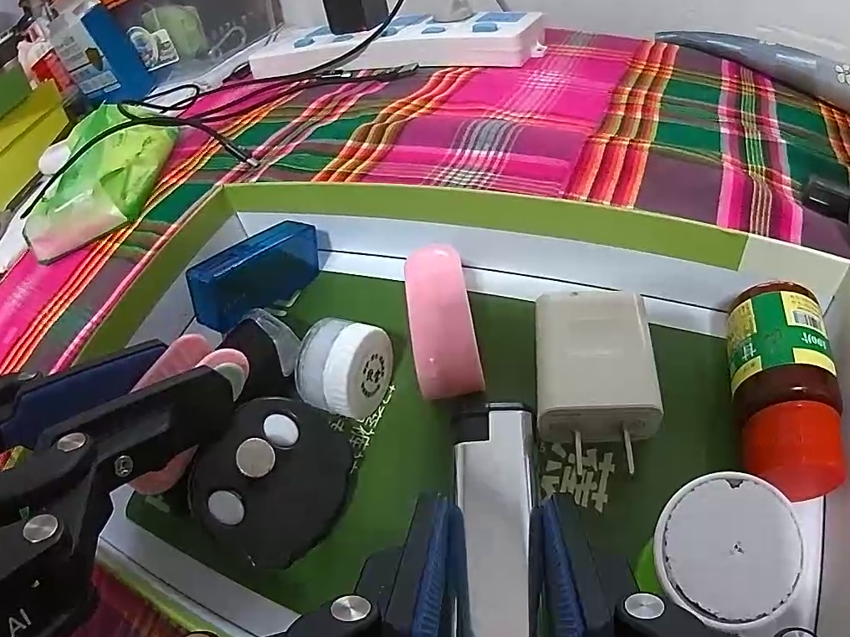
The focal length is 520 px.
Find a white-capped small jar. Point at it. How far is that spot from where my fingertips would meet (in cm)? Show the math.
Where the fingertips would meet: at (494, 522), depth ~ 12.9 cm
White-capped small jar: at (344, 364), depth ~ 13.1 cm
Forward = object depth - fingertip depth = 13.1 - 12.9 = 0.2 cm
Right of the fingertips ~ -3.9 cm
Down from the fingertips ~ -4.1 cm
Total distance = sqrt(forward**2 + right**2 + down**2) = sqrt(0.2**2 + (-3.9)**2 + (-4.1)**2) = 5.7 cm
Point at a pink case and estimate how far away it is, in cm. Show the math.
Pixel: (443, 334)
Opposite edges: (408, 328), (472, 316)
Size in pixels = sqrt((472 - 408)**2 + (328 - 316)**2) = 65 px
Physical size ~ 1.8 cm
Depth = focal length * physical size / size in pixels = 520 * 1.8 / 65 = 14.4 cm
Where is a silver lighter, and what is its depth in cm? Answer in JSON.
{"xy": [494, 572], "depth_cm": 11.2}
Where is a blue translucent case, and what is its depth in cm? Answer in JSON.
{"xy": [255, 284], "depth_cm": 16.3}
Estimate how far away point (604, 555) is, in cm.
9.3
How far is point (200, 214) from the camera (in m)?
0.177
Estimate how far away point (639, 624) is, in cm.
7.3
